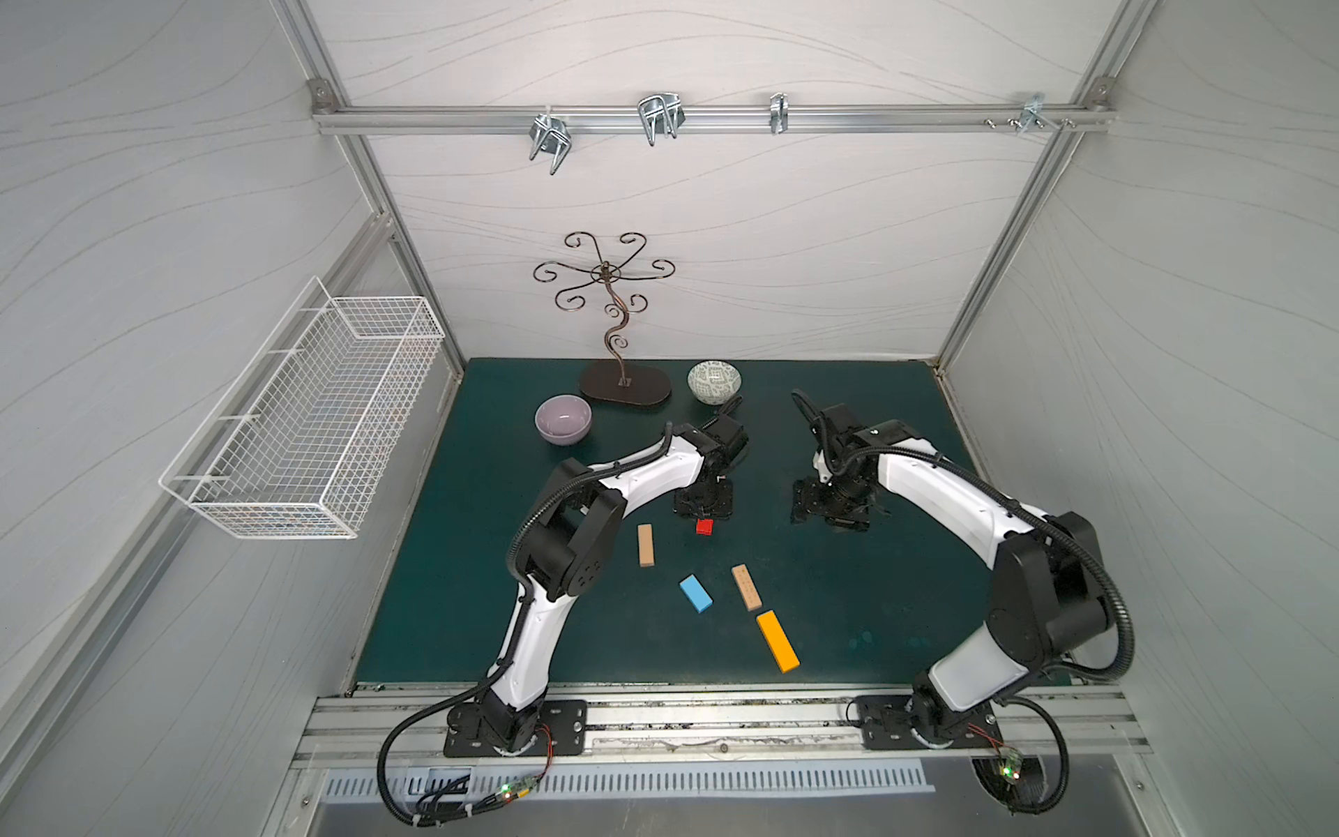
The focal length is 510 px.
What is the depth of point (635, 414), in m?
1.162
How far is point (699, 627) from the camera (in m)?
0.851
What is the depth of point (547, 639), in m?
0.608
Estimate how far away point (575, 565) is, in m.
0.539
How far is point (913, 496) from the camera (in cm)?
59.6
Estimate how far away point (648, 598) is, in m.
0.879
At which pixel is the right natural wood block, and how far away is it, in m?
(752, 600), 0.864 m
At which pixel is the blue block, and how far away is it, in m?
(697, 595), 0.872 m
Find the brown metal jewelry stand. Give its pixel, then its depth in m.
(644, 385), 1.179 m
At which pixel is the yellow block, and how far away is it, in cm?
(786, 659), 80.8 cm
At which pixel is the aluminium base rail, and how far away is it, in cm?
(642, 725), 76.2 cm
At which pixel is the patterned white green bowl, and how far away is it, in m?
(713, 382), 1.189 m
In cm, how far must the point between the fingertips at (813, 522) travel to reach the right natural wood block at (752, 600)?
16.9
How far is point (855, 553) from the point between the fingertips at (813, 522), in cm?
11.0
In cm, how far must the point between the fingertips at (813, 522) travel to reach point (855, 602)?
15.6
